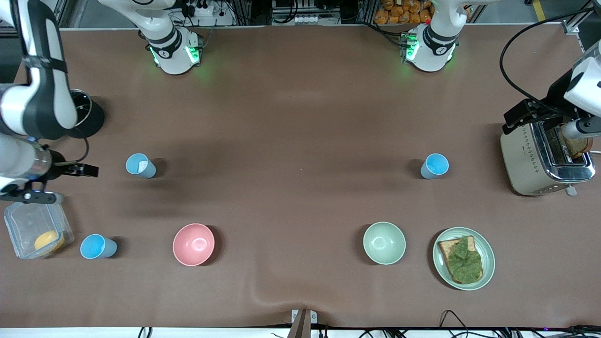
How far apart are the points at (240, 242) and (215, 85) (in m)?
0.648
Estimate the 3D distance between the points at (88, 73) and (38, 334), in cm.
97.7
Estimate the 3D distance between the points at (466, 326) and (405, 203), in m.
0.411
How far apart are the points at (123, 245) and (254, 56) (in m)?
0.881
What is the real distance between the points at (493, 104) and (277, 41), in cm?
91.3
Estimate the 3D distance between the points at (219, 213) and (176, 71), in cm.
63.8
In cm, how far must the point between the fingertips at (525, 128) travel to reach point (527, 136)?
41.4
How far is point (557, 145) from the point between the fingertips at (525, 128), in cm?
43.8
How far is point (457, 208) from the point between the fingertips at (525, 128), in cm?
46.5
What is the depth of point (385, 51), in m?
1.301
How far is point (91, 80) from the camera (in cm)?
127.9
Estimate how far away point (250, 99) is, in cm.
123.0
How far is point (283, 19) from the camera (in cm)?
214.3
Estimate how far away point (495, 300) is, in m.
0.962
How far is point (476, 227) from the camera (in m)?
1.040
